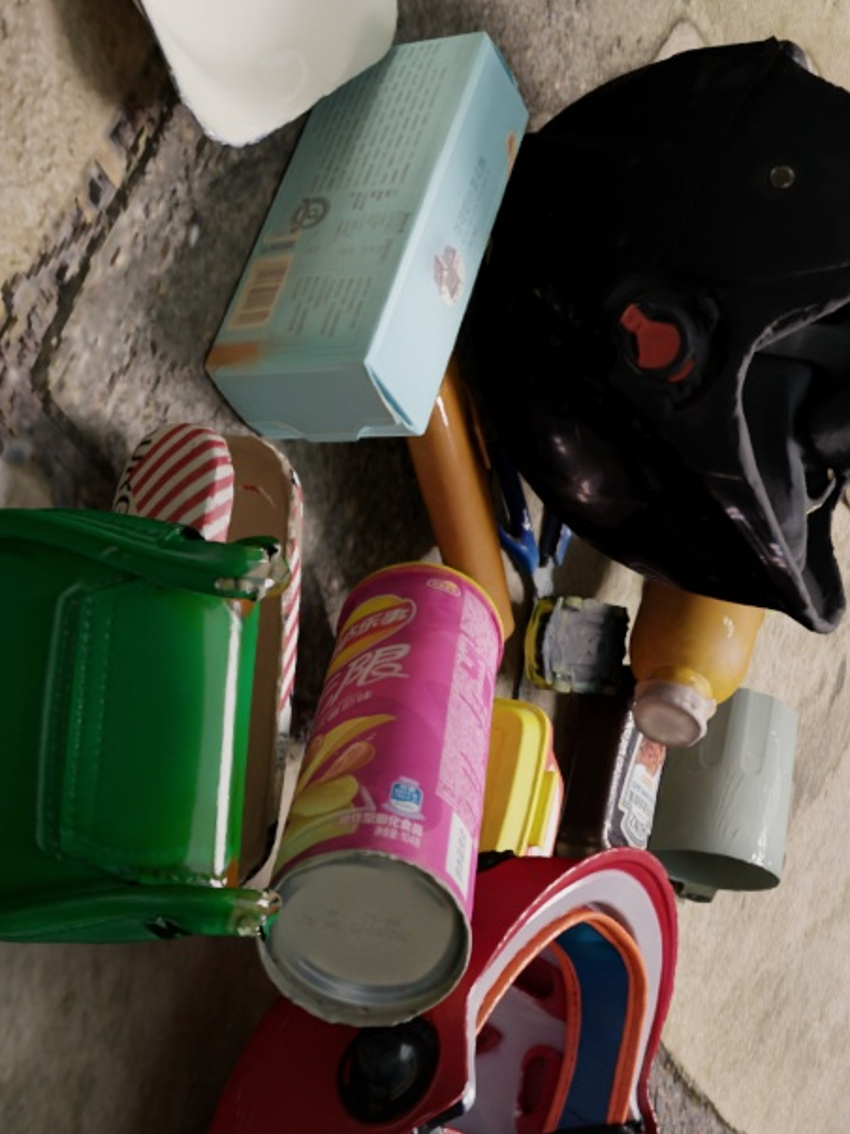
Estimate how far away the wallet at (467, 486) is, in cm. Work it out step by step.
Endpoints: (435, 400), (504, 642)
Actual span ≈ 11.0 cm
Span in pixels = √((504 - 435)² + (642 - 400)²) = 252 px
Focal length ≈ 1730 px
Depth = focal length × actual span / span in pixels = 1730 × 11.0 / 252 = 75.5 cm
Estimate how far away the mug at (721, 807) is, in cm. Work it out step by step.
Endpoints: (737, 690), (712, 898)
Actual span ≈ 12.7 cm
Span in pixels = √((737 - 712)² + (898 - 690)²) = 209 px
Depth = focal length × actual span / span in pixels = 1730 × 12.7 / 209 = 105.1 cm
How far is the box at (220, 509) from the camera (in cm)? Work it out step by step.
Endpoints: (144, 438), (270, 854)
Actual span ≈ 14.8 cm
Span in pixels = √((270 - 144)² + (854 - 438)²) = 435 px
Depth = focal length × actual span / span in pixels = 1730 × 14.8 / 435 = 58.9 cm
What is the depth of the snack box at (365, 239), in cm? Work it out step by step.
Endpoints: (440, 37), (300, 441)
Actual span ≈ 17.2 cm
Span in pixels = √((440 - 300)² + (441 - 37)²) = 428 px
Depth = focal length × actual span / span in pixels = 1730 × 17.2 / 428 = 69.5 cm
